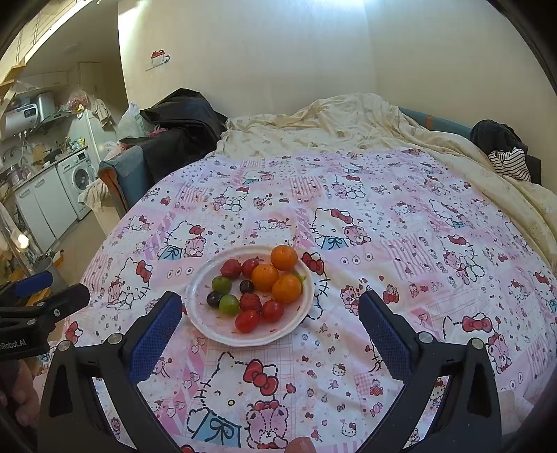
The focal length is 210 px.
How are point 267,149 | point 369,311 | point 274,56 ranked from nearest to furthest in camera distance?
point 369,311 < point 267,149 < point 274,56

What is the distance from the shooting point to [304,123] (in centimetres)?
128.1

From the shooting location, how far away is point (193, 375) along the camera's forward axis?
22.0 cm

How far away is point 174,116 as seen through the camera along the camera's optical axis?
1.035 m

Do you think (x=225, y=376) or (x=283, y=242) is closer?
(x=225, y=376)

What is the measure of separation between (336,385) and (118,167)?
2.267 feet

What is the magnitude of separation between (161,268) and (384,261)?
1.337 feet

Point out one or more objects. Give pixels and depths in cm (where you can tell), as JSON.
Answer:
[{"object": "crumpled cream sheet", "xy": [348, 122], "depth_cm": 119.4}, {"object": "washing machine", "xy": [80, 179]}]

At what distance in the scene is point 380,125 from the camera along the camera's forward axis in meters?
1.104

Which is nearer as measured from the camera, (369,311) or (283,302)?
(369,311)

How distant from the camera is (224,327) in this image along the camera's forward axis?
0.285 meters

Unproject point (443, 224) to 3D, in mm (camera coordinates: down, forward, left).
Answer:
(-17, 369, -393)

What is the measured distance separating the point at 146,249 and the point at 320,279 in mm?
352

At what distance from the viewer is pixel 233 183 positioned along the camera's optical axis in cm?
66.6

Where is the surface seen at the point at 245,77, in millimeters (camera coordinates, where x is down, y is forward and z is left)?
(-1127, 1264, 182)

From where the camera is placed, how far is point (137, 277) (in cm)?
35.4

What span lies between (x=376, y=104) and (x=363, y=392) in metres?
1.550

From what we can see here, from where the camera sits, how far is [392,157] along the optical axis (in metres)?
0.744
